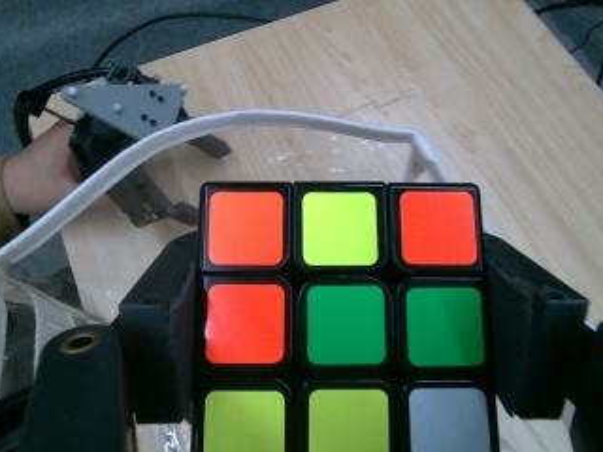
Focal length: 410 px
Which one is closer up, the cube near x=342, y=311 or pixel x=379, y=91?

cube near x=342, y=311

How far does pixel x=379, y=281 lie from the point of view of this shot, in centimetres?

7.9

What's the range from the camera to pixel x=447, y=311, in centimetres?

7.8

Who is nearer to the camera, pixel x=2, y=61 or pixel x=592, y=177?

pixel x=592, y=177

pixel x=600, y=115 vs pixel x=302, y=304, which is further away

pixel x=600, y=115

